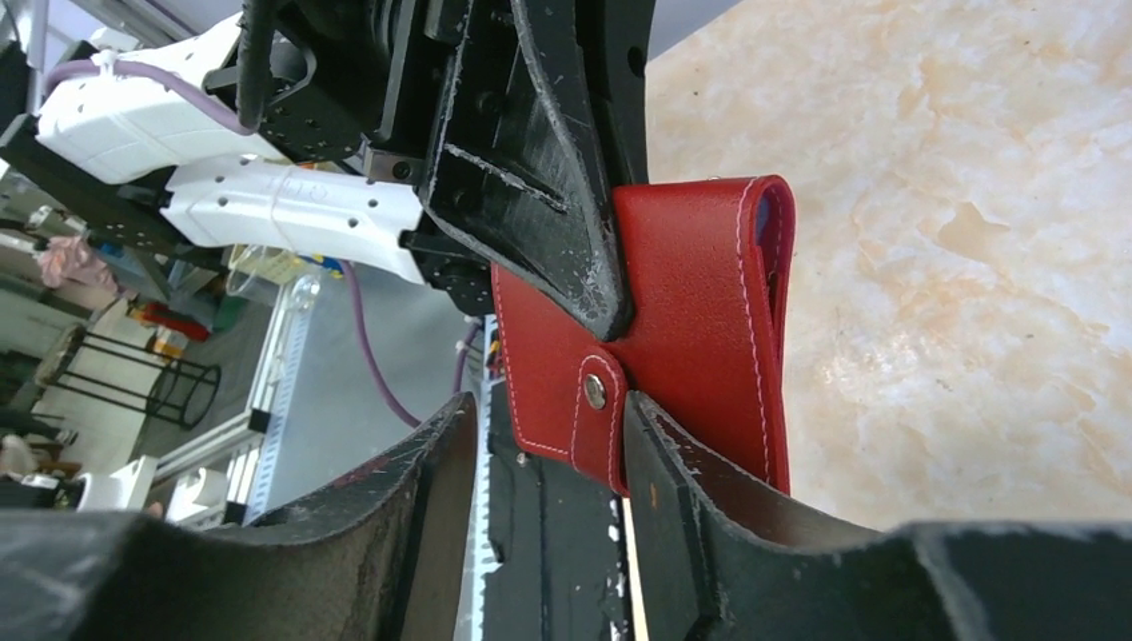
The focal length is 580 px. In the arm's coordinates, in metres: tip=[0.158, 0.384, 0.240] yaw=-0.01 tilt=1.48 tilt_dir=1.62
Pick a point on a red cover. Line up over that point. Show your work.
Red cover: at (697, 354)
Spot straight below the gripper: (575, 418)
Gap right in the image ~ 0.042 m
Gap up in the image ~ -0.002 m
Image right, in the arm's axes = (cos(yaw), sin(yaw)) = (cos(-0.01), sin(-0.01)) = (1.000, -0.010)
Image up, in the arm's axes = (-sin(yaw), cos(yaw)) = (0.010, 1.000)
Move = gap right * image right + gap up * image up = 0.042 * (1.000, -0.010) + (-0.002) * (0.010, 1.000) = (0.042, -0.002) m
Target = tip + move = (0.158, 0.384) + (0.042, -0.002) = (0.200, 0.382) m
Length of the move = sqrt(0.042**2 + (-0.002)**2) = 0.042 m
Lined up before the move (within 0.02 m)? 0.042 >= 0.02, so no
